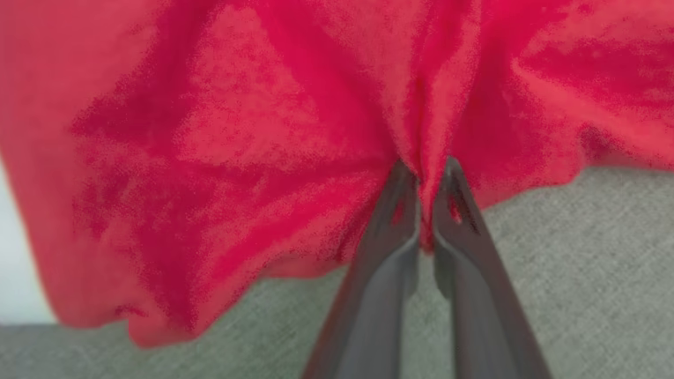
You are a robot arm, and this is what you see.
Let me check the distance from the point at (344,222) to the point at (85,166). Report lengths in cm.

5.6

From where this photo was taken, how far away is the point at (344,222)? Report lengths in cm.

10.1

Depth reading at the point at (100,226)? Report lengths in cm.

10.1

What is the distance between the camera and the point at (85,166)? Report lengths in cm.

10.0

Please tell me whether the point at (217,254) or the point at (455,228) is farther from the camera.

point at (217,254)

distance the point at (100,226) and the point at (217,254)
Report lengths in cm.

2.5

